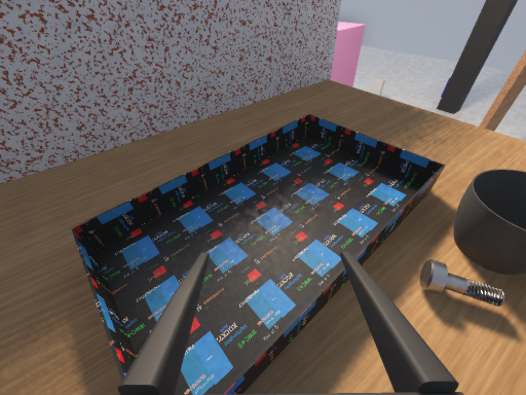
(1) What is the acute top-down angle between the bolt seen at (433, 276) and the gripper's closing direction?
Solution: 26 deg
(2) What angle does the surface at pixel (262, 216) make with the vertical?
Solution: 90 deg
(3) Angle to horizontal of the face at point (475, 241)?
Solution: 77 deg
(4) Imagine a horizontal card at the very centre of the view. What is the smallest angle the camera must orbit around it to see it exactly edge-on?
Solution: 43 deg
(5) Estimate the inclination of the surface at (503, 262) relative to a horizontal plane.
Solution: 74 deg
